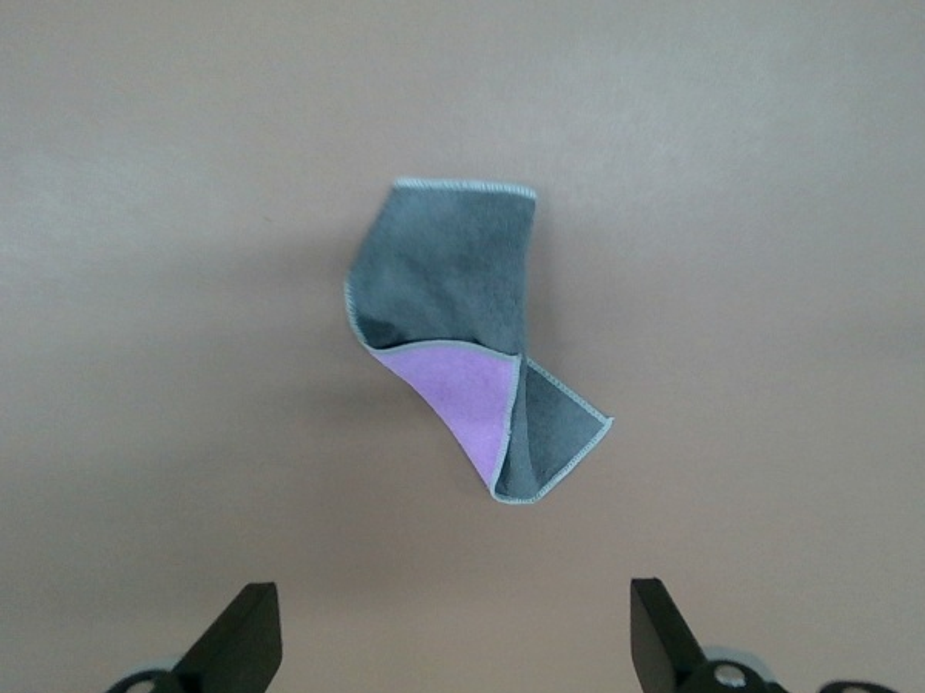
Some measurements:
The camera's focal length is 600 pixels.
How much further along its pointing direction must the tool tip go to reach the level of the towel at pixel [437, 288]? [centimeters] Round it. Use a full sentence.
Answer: In the gripper's forward direction, the gap from the tips to the towel at pixel [437, 288] measures 26 centimeters.
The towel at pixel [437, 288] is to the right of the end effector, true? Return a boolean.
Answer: False
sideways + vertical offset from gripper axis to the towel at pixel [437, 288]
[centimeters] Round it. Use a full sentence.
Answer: The in-plane displacement from the gripper axis to the towel at pixel [437, 288] amounts to 3 centimeters to the left and 9 centimeters up.
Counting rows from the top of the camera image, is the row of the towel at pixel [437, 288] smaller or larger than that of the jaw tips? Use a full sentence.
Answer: The row number is smaller for the towel at pixel [437, 288].
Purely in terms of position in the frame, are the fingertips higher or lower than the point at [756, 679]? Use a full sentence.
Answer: The fingertips are higher in the frame.
